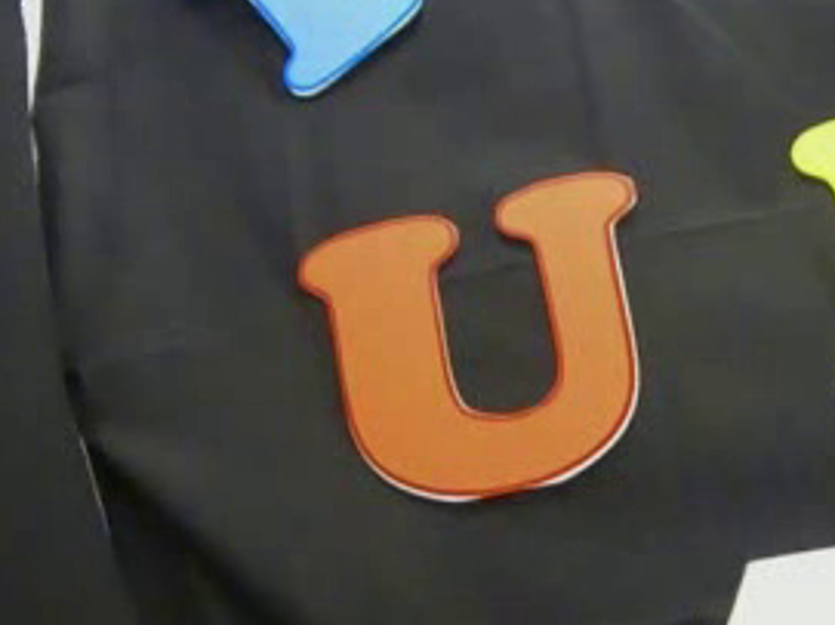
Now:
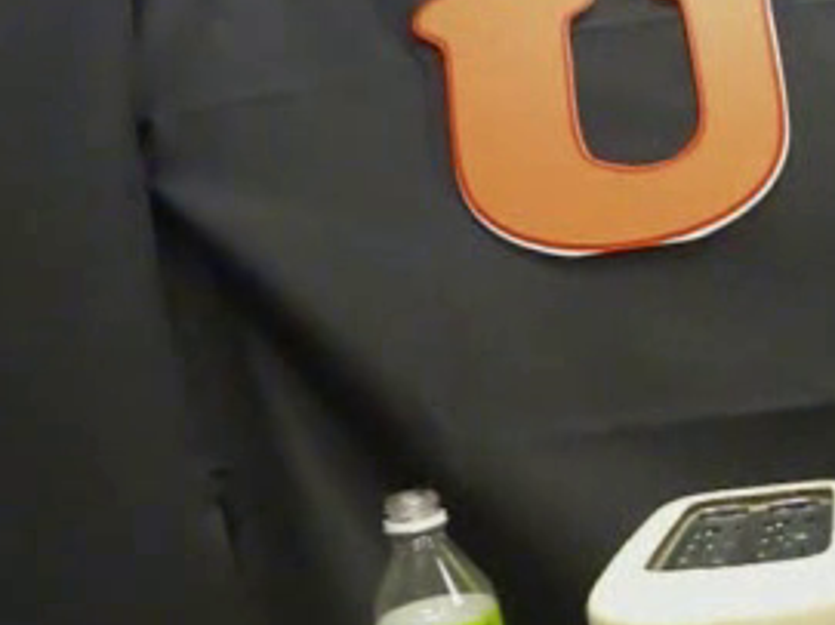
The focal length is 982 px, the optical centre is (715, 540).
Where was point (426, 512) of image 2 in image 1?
out of view
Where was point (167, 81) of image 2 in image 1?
[88, 334]
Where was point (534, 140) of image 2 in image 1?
[413, 390]
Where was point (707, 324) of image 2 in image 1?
[578, 553]
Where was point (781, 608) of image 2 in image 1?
out of view
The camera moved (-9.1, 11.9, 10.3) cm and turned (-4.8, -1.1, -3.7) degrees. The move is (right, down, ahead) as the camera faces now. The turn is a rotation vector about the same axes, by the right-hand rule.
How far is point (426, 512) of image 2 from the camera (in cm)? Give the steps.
Same point in image 1: out of view, so can't triangulate
Estimated depth ≈ 42.8 cm
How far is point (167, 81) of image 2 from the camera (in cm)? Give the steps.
Same point in image 1: (88, 334)
Lens distortion: too large to triangulate
Estimated depth ≈ 64.7 cm
